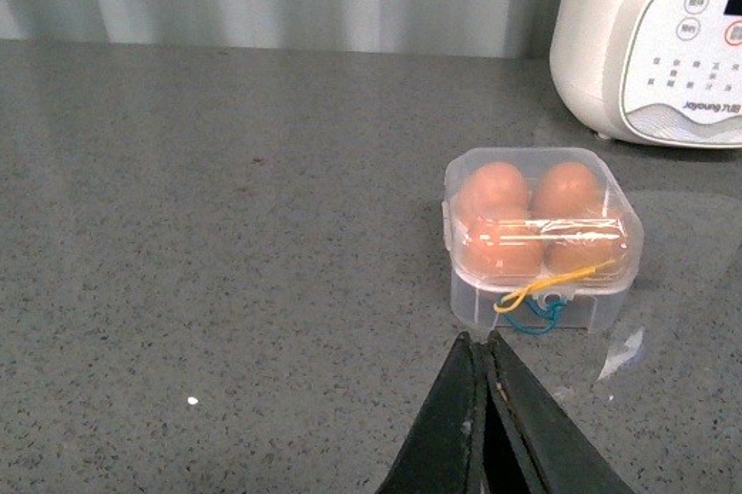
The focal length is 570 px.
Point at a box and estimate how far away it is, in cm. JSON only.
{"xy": [541, 224], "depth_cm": 28.6}
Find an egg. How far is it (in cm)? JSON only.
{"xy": [567, 190], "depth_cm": 32.6}
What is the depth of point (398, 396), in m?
0.267
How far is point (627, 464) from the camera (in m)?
0.244
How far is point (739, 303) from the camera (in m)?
0.337
